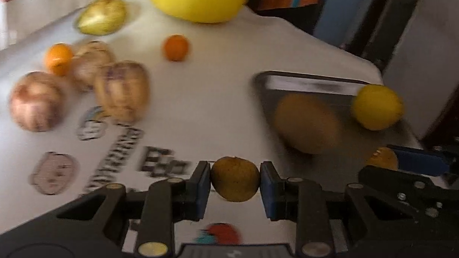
Question: Viewing this image upside down (turned, not mirrored), which side of the small brownish-yellow round fruit at (235, 173) is the brown kiwi on, left or right? Format: JSON
Answer: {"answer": "left"}

Question: From the camera's view, the lemon is not on which side of the green-yellow mango: right or left? Format: JSON
Answer: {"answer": "left"}

Question: Within the frame, could more equal-width items be lined up side by side to the left of the brown kiwi than to its right? Format: JSON
Answer: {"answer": "yes"}

Question: To nest the small brownish-yellow round fruit at (235, 173) onto the green-yellow mango, which horizontal direction must the small brownish-yellow round fruit at (235, 173) move as the camera sees it: right or left? Format: JSON
Answer: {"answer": "left"}

Question: Is the lemon neither left of the centre nor in the exact middle of the photo? Format: JSON
Answer: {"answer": "yes"}

Question: If the true camera distance of the small brownish-yellow round fruit at (235, 173) were mistakenly recorded as the distance of the green-yellow mango, would the recorded value for the green-yellow mango be too low or too high? Format: JSON
Answer: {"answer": "too low"}

